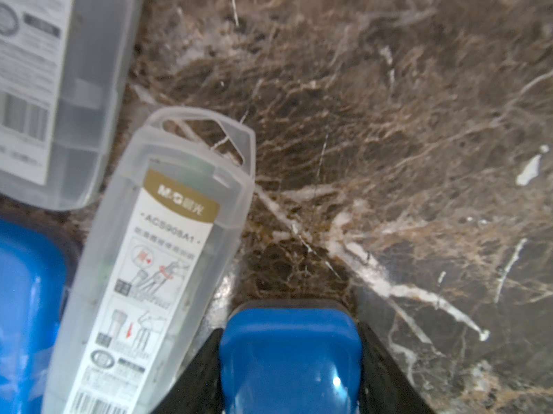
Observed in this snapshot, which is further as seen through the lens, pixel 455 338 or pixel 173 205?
pixel 455 338

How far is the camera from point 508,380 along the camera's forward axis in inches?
3.93

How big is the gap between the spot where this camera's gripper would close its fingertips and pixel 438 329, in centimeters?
6.4

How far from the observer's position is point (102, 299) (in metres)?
0.083

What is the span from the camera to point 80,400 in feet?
0.314

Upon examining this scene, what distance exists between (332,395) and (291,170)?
0.075 metres

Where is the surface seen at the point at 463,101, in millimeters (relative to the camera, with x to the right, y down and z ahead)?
(66, -35, 78)

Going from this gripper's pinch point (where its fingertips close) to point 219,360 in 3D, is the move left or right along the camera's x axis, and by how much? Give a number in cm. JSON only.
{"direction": "left", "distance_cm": 2.6}

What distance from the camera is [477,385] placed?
0.334ft

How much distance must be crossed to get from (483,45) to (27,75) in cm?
14.1

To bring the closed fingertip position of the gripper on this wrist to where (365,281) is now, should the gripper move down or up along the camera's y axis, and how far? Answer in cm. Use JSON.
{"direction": "up", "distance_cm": 2.1}

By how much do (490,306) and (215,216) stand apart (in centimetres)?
11.7

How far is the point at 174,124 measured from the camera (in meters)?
0.088

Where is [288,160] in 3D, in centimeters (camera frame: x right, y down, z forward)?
(0.5, -1.6, 8.7)

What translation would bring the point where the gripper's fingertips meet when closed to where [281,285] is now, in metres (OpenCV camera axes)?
(-0.004, -0.019, 0.003)

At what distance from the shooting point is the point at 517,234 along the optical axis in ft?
0.282

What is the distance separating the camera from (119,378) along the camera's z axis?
9.2 cm

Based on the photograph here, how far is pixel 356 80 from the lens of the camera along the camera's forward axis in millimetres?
80

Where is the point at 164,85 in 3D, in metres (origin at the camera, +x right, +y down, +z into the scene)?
(-0.040, -0.041, 0.085)

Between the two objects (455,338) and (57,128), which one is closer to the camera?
(57,128)

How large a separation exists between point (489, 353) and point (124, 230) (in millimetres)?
154

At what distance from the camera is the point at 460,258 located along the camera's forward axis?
0.090m

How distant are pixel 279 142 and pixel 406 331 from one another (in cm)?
9.3
